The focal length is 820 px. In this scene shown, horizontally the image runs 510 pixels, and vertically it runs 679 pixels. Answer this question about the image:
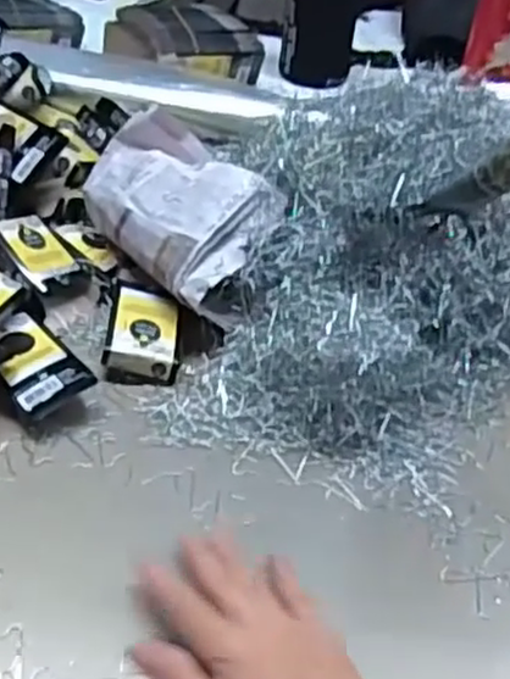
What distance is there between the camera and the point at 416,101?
2.093ft

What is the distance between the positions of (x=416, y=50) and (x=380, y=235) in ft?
1.728

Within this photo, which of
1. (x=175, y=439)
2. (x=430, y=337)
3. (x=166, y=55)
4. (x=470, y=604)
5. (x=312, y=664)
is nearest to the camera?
(x=312, y=664)

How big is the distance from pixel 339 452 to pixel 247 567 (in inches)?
4.80

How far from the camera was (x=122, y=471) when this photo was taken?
52.5 centimetres

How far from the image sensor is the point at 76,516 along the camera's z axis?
49.3 cm

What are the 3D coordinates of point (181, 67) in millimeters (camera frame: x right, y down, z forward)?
(-79, -283, 882)

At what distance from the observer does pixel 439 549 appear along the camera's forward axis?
50.3 centimetres

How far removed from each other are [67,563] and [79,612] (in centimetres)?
3.3

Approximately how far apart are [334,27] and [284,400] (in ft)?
1.827

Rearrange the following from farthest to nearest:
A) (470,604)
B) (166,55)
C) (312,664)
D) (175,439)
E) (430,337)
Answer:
(166,55)
(430,337)
(175,439)
(470,604)
(312,664)

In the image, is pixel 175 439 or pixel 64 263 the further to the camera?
pixel 64 263

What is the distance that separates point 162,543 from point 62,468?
0.089 meters

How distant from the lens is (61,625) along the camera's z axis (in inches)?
17.14

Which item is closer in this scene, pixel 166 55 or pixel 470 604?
pixel 470 604

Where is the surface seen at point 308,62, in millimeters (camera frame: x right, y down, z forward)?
(59, -317, 983)

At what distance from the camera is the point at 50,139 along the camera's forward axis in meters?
0.664

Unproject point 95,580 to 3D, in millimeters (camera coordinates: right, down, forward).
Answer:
(-92, 140, 457)

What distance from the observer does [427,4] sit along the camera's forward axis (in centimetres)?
103.6

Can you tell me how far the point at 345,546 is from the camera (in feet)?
1.631

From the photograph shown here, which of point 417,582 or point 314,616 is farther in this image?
point 417,582

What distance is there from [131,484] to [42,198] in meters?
0.291

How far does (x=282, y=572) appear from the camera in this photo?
0.466 metres
